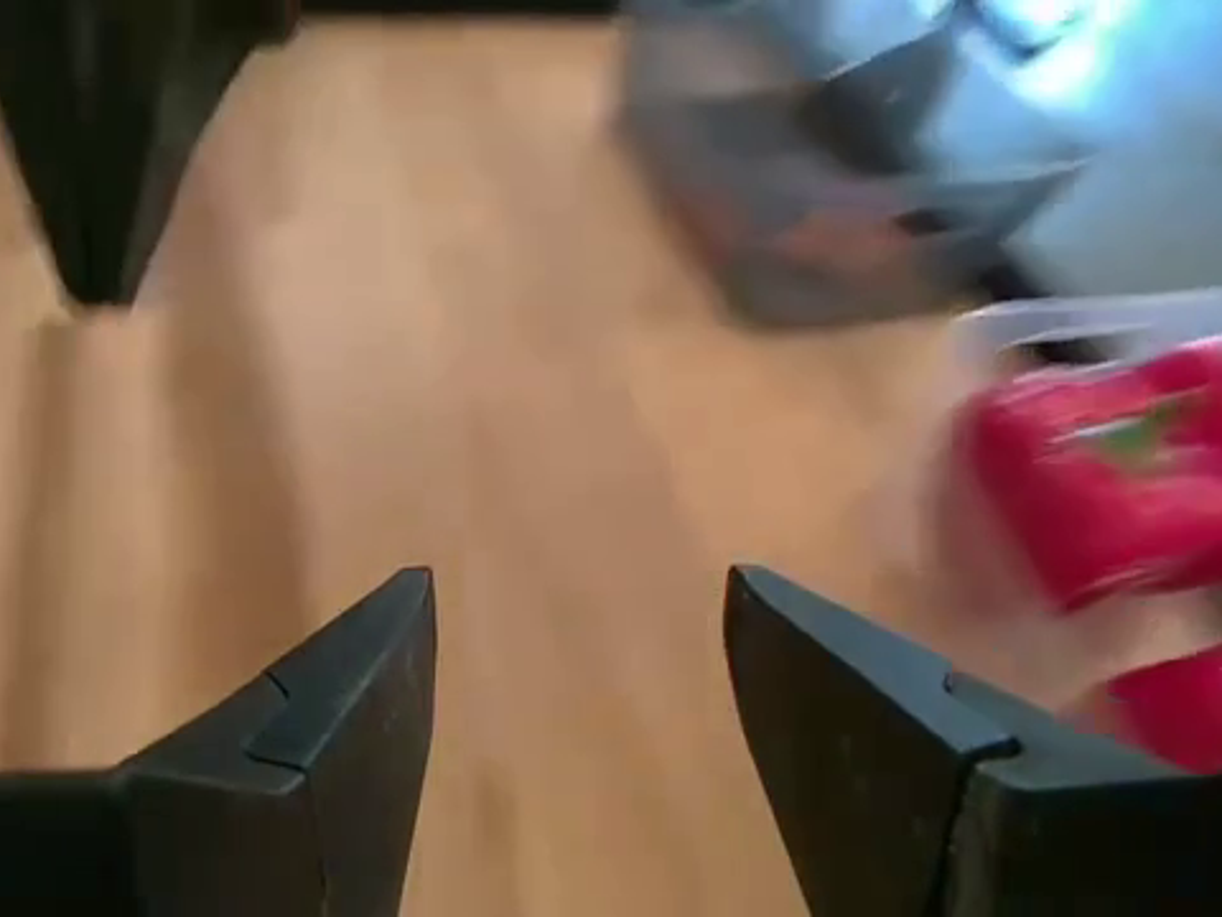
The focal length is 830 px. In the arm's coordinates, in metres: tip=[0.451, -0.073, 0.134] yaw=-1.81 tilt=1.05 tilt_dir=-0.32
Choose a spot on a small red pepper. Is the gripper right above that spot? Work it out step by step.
Small red pepper: at (1146, 462)
Where the gripper would land: (489, 865)
Gap right in the picture ≈ 0.165 m
Gap up in the picture ≈ 0.083 m
Picture right, in the arm's axes = (cos(yaw), sin(yaw)) = (cos(-1.81), sin(-1.81)) = (-0.237, -0.972)
Picture up, in the arm's axes = (-sin(yaw), cos(yaw)) = (0.972, -0.237)
Move = gap right × picture right + gap up × picture up = 0.165 × (-0.237, -0.972) + 0.083 × (0.972, -0.237) = (0.042, -0.180) m
Target = tip + move = (0.451, -0.073) + (0.042, -0.180) = (0.493, -0.253) m
Length of the move = √(0.042² + (-0.180)²) = 0.185 m
Lined up (within 0.02 m)? 0.185 ≥ 0.02, so no
